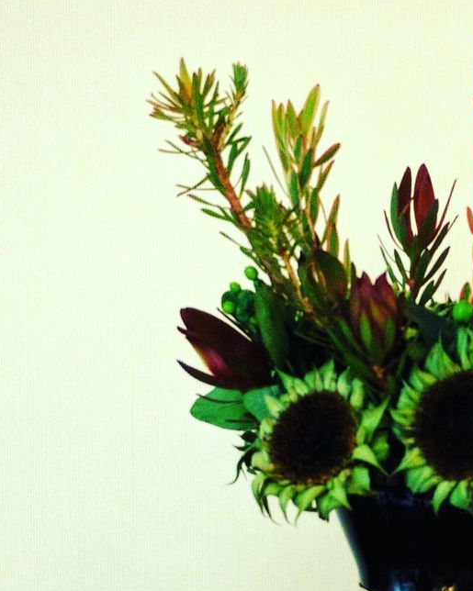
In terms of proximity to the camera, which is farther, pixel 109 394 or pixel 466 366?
pixel 109 394

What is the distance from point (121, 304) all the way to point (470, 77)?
1.41 ft

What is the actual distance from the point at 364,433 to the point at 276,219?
0.15m

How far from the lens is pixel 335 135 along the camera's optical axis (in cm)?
100

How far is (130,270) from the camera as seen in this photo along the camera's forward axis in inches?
40.2

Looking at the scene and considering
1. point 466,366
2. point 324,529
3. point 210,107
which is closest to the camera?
point 466,366

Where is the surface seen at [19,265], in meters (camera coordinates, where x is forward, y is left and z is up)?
(1.05, 0.23, 0.03)

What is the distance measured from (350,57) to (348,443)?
58cm

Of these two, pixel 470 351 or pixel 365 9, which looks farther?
pixel 365 9

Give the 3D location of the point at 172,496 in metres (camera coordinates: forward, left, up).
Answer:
(0.99, 0.07, -0.21)

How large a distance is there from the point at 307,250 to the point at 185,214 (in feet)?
1.39

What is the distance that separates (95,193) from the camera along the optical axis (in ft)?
3.42

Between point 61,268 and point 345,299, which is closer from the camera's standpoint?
point 345,299

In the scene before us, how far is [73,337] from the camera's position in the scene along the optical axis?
1.02 metres

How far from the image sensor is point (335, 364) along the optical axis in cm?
58

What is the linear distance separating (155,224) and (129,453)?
0.80 feet

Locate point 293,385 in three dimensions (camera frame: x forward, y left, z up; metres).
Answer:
(0.57, -0.03, -0.05)

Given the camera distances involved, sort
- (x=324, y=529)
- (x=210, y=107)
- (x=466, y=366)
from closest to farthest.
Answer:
(x=466, y=366) → (x=210, y=107) → (x=324, y=529)

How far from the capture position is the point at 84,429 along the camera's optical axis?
1.01 meters

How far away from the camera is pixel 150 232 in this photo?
102 centimetres

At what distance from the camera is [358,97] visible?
1001 millimetres

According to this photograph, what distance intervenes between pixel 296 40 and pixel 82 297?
35cm

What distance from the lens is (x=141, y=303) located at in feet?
3.34
